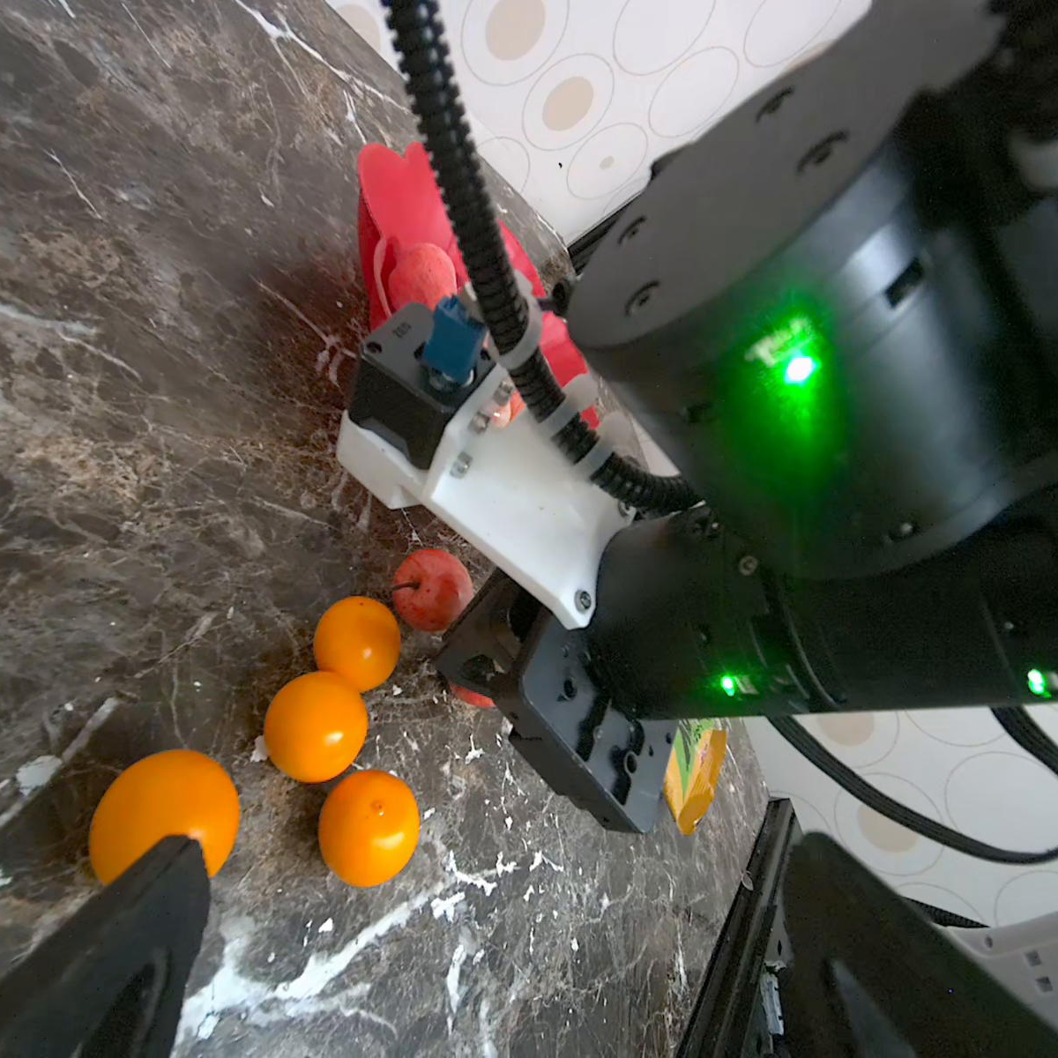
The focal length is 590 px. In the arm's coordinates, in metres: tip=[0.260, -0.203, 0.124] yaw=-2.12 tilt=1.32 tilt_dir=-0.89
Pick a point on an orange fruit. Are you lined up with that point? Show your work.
Orange fruit: pixel (173, 791)
Spot straight below the gripper: (126, 929)
Offset right in the image ≈ -0.011 m, ignoring height (the point only appears right of the landing spot because of the viewpoint)
Offset up in the image ≈ 0.024 m
Image right, in the arm's axes = (cos(yaw), sin(yaw)) = (cos(-2.12), sin(-2.12)) = (-0.522, -0.853)
Image up, in the arm's axes = (-sin(yaw), cos(yaw)) = (0.853, -0.522)
Move = offset right · image right + offset up · image up = -0.011 · (-0.522, -0.853) + 0.024 · (0.853, -0.522) = (0.026, -0.003) m
New position = tip + move = (0.260, -0.203) + (0.026, -0.003) = (0.286, -0.206) m
Length of the move = √(0.026² + (-0.003)²) = 0.026 m
Lined up (within 0.02 m)? 0.026 ≥ 0.02, so no
